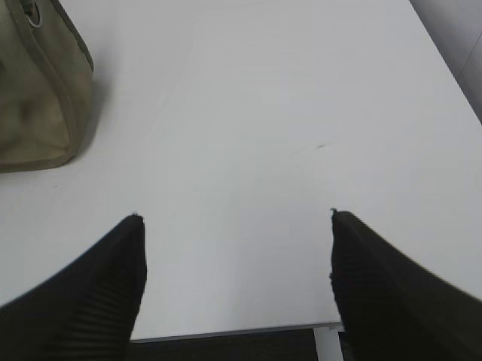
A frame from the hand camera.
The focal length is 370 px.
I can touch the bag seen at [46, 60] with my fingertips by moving seventeen centimetres left, two centimetres up and twenty-five centimetres forward.
